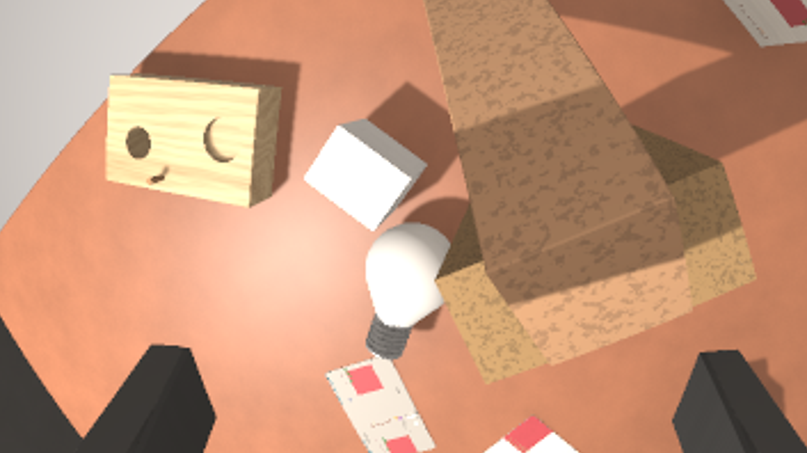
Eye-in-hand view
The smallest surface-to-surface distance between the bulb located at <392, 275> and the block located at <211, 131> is 81 millimetres.
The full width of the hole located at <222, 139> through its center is 29 millimetres.
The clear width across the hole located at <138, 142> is 23 millimetres.
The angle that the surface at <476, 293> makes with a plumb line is 90 deg.
